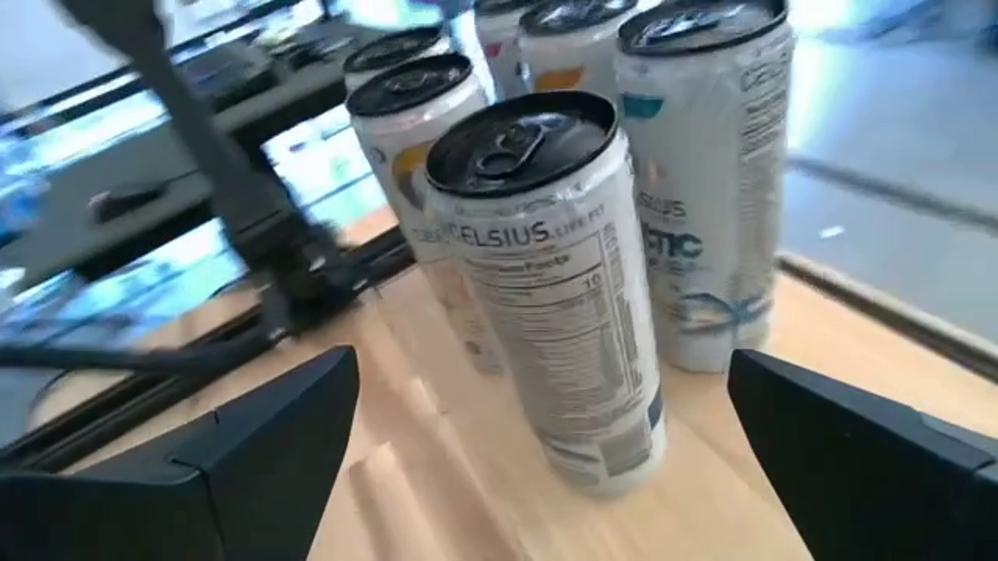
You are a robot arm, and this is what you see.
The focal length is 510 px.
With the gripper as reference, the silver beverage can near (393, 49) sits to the left.
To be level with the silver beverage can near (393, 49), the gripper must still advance 17 cm.
